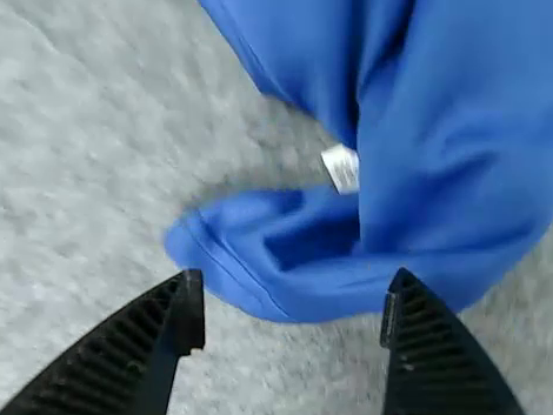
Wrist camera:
Q: In this image, is the white label @ x=339, y=167 over 8 cm away from the camera?
A: yes
Q: What's the camera's distance to the point at x=262, y=175? Answer in cm.
A: roughly 19.4 cm
Q: What's the camera's distance to the point at x=199, y=172? Answer in cm.
A: roughly 19.2 cm
Q: Which is nearer to us in this shot, the point at x=141, y=31 or the point at x=280, y=402?
A: the point at x=141, y=31
Q: Find the depth of the point at x=174, y=11. Answer in cm.
A: roughly 17.9 cm
Q: Please report the distance between the lens and the point at x=104, y=214. Answer in cm.
A: roughly 19.2 cm
